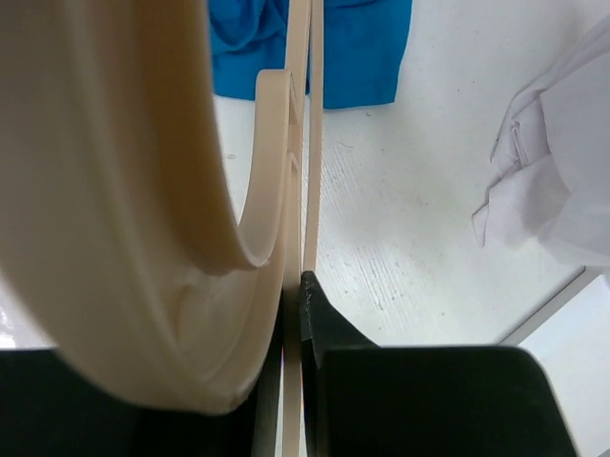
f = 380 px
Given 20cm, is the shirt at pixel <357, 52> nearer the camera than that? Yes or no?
no
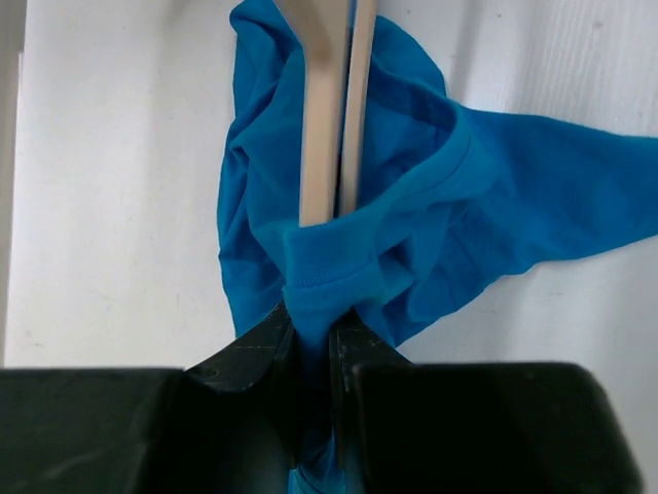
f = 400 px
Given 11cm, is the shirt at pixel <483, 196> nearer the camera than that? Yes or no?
no
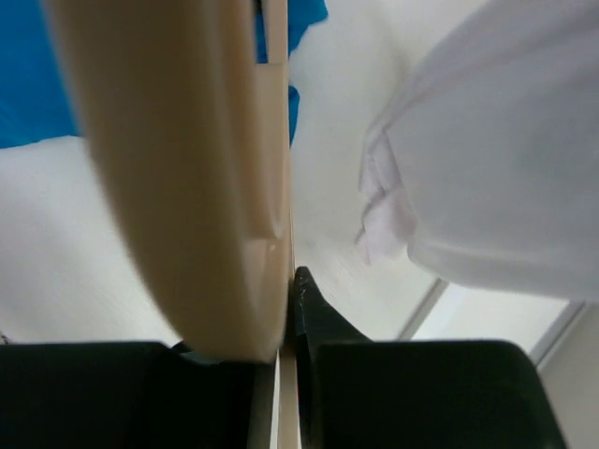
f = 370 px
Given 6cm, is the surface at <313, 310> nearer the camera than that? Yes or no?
no
